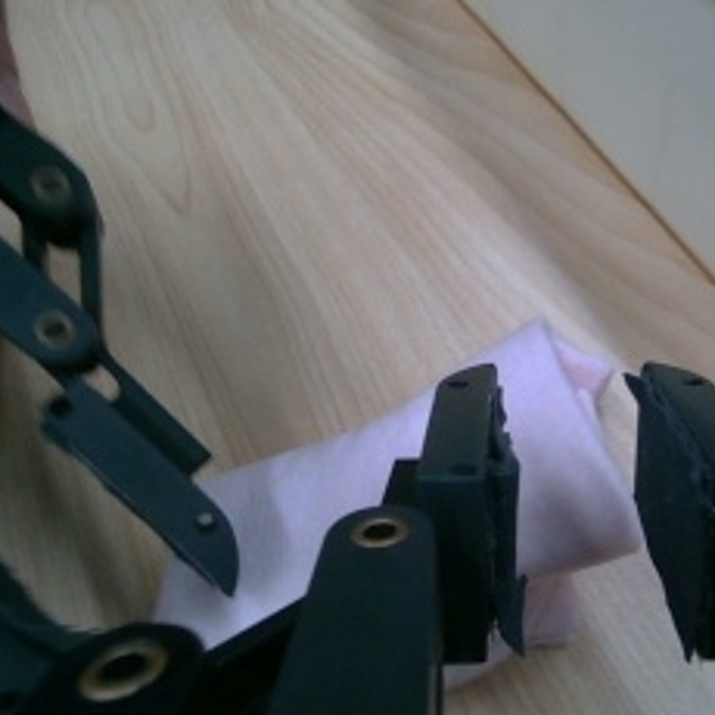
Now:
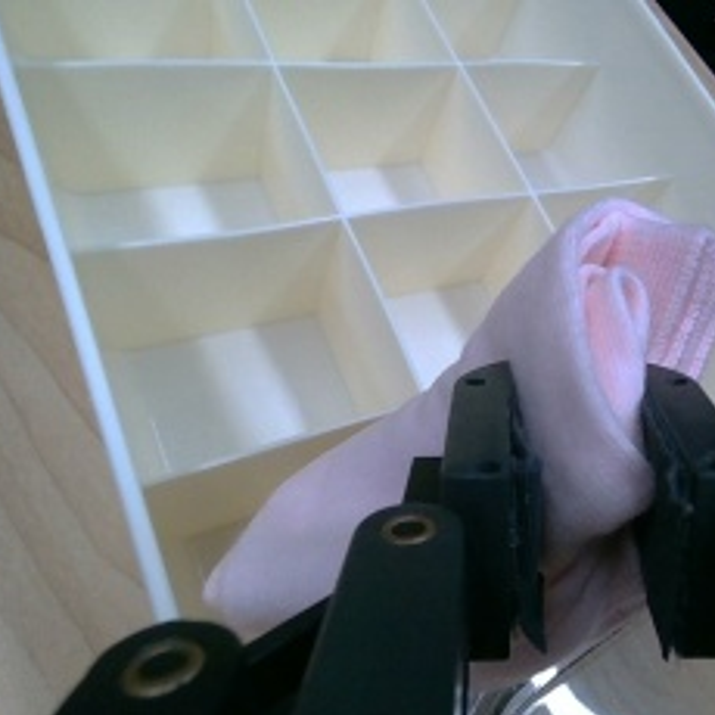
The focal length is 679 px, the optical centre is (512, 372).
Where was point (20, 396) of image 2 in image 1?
[513, 150]
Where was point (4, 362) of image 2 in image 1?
[496, 134]
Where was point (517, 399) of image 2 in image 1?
on the gripper
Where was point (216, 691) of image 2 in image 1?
on the gripper
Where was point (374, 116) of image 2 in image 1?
out of view
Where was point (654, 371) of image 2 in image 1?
on the gripper
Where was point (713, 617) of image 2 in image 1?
on the gripper
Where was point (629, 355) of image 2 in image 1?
moved
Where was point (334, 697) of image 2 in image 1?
on the gripper
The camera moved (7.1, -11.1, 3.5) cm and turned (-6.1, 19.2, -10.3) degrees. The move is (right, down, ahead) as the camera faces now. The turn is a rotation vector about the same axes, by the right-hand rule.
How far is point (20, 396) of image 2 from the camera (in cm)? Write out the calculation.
Match in image 1: (513, 150)
Lens distortion: small
Corrected for the turn = (513, 150) rotated by (6.1, -19.2, 10.3) degrees = (325, 36)
Shift in y = 36 - 396 = -360 px
Pixels from centre = 36 - 372 = -336 px
Depth = (focal length * move down - pixels from centre * move ahead) / shift = (679 * (-11.1) - (-336) * 3.5) / (-360) = (-7536.9 - (-1176)) / (-360) = -6360.9 / (-360) = 17.7 cm
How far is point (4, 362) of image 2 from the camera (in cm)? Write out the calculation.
Match in image 1: (496, 134)
Lens distortion: small
Corrected for the turn = (496, 134) rotated by (6.1, -19.2, 10.3) degrees = (308, 12)
Shift in y = 12 - 362 = -350 px
Pixels from centre = 12 - 372 = -360 px
Depth = (focal length * move down - pixels from centre * move ahead) / shift = (679 * (-11.1) - (-360) * 3.5) / (-350) = (-7536.9 - (-1260)) / (-350) = -6276.9 / (-350) = 17.9 cm
